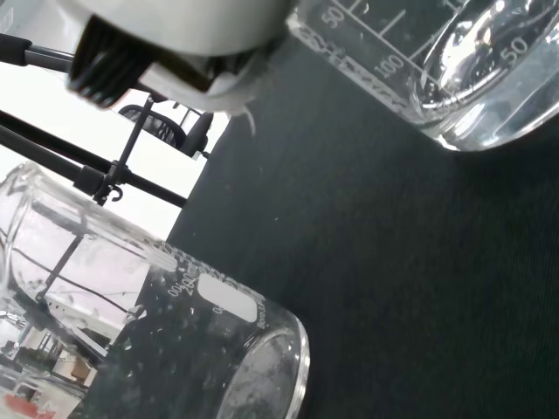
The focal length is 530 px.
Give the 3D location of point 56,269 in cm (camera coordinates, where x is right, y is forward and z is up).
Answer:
(-5.5, 13.2, -1.4)

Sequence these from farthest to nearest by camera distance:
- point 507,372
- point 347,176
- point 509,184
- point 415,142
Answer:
point 347,176
point 415,142
point 509,184
point 507,372

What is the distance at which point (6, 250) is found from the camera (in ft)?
0.407

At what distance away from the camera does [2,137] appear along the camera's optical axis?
2.596 ft

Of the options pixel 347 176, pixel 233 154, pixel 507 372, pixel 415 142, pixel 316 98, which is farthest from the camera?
pixel 233 154

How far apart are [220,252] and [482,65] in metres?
0.225

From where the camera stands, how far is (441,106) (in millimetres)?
129

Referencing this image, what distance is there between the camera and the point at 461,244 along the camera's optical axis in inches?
5.10

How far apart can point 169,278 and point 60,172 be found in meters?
0.653

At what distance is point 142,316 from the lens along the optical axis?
0.139m

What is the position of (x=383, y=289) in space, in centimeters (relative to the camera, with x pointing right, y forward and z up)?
(2.8, 14.8, -2.2)

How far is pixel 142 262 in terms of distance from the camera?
0.146 meters

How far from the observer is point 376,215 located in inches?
6.89

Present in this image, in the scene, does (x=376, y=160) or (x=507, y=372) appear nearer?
(x=507, y=372)

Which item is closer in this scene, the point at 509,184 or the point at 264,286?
the point at 509,184

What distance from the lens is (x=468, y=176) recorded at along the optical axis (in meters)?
0.142

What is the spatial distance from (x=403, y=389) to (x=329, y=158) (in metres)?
0.138

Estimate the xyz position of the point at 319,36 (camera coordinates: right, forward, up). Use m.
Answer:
(0.009, 0.125, 0.041)

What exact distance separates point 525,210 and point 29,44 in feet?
2.042

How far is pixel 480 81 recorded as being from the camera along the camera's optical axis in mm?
121

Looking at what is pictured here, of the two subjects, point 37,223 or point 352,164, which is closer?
point 37,223

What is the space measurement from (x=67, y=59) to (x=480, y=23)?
577 mm

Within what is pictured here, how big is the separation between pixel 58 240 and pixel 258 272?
120 millimetres
